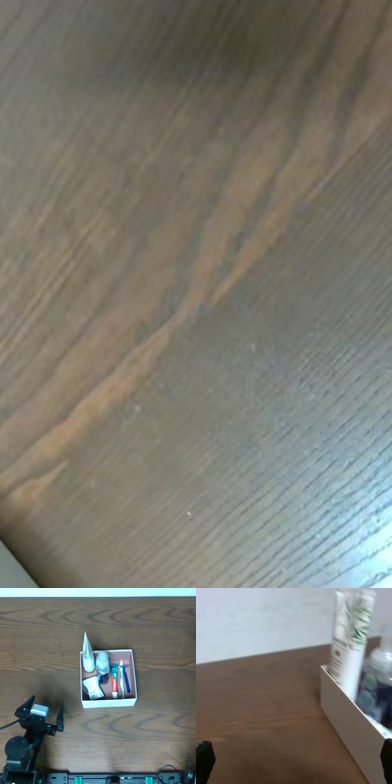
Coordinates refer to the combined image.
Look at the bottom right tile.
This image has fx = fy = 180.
the depth at the container near [346, 718]? (in meters) No need to be exact. Use a full sentence.
Answer:
The image puts the container near [346, 718] at a depth of 0.25 m.
how should u move the fingers to reach the tube near [349, 637] (side, height, depth)
(in meters) No need to be exact. Use a full sentence.
Answer:
From the current fingertip position, the tube near [349, 637] is reached by moving 0.08 m right, 0.03 m up and 0.17 m forward.
Tell me whether the jaws would still fall short of the bottle near [384, 680] once pushed 0.1 m along their axis.
Answer:
yes
What's the lateral misalignment of the bottle near [384, 680] relative to the jaws? (in meters) No need to be exact. Use a full sentence.
Answer:
Taken left-right from the claw, the bottle near [384, 680] is located 0.13 m right.
How far to the side of the end effector does the container near [346, 718] lie? (in meters) No need to be exact. Use a full sentence.
Answer:
To line the gripper up with the container near [346, 718], it needs to move 0.08 m right.
